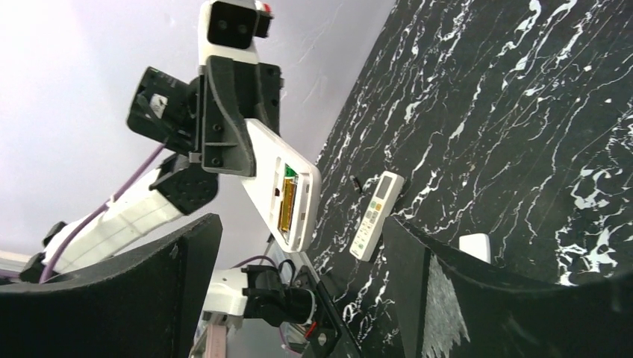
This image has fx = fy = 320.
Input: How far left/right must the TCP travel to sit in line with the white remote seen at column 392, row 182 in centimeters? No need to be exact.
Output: 13 to the right
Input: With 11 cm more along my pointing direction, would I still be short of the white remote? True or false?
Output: true
